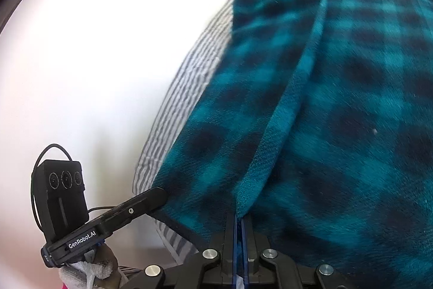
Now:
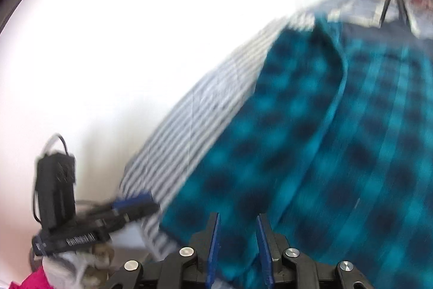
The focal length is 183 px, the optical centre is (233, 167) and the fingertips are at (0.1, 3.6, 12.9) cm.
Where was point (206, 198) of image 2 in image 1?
[193, 162]
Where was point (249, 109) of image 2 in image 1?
[228, 59]
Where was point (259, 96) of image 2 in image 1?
[235, 46]
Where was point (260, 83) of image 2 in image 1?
[234, 33]
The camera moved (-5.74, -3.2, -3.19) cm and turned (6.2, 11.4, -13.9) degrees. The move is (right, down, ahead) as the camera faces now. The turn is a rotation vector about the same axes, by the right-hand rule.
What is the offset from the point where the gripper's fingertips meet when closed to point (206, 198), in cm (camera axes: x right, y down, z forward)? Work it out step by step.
Same point in image 1: (193, 162)
Lens distortion: small
Corrected for the turn = (193, 162) rotated by (-6.2, -11.4, 13.9) degrees = (153, 167)
Disparity in x = 153 - 206 = -53 px
Pixels from centre = 153 - 233 = -80 px
Depth = (focal length * move right - pixels from centre * move ahead) / disparity = (183 * (-5.74) - (-80) * (-3.19)) / (-53) = (-1050.42 - 255.2) / (-53) = -1305.62 / (-53) = 24.6 cm
Right of the camera ≈ -3.6 cm
Down from the camera ≈ 4.3 cm
Offset = (right, down, depth) - fingertips = (-3.6, 4.3, 24.6) - (0.1, 3.6, 12.9) = (-3.7, 0.7, 11.7) cm
Would the fingertips close on that exact spot? no
